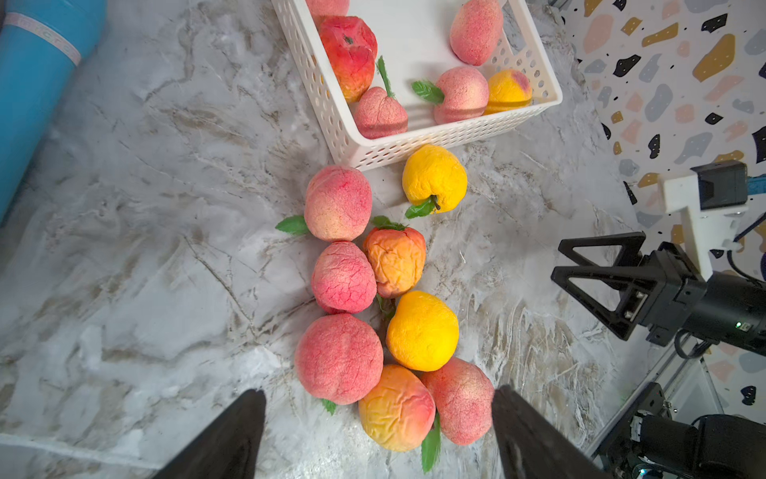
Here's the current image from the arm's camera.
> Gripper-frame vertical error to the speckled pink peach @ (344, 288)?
Down by 0.039 meters
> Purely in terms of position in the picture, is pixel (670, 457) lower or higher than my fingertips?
Lower
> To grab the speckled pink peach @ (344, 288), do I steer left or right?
left
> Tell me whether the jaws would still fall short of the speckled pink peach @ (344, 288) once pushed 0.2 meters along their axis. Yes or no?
No
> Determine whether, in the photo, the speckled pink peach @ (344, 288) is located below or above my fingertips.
Above
